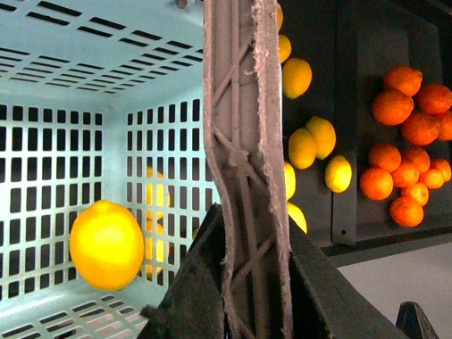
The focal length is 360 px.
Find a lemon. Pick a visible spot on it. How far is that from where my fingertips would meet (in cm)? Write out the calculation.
Where the fingertips would meet: at (240, 213), depth ≈ 10.2 cm
Lemon: at (107, 243), depth ≈ 30.4 cm
Forward = object depth − fingertip depth = 30.4 − 10.2 = 20.2 cm
Right of the fingertips ≈ -9.6 cm
Down from the fingertips ≈ 6.9 cm
Total distance = √(forward² + right² + down²) = √(20.2² + (-9.6)² + 6.9²) = 23.4 cm
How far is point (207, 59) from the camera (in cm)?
7.8
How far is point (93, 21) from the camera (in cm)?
19.9
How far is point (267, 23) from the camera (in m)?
0.078
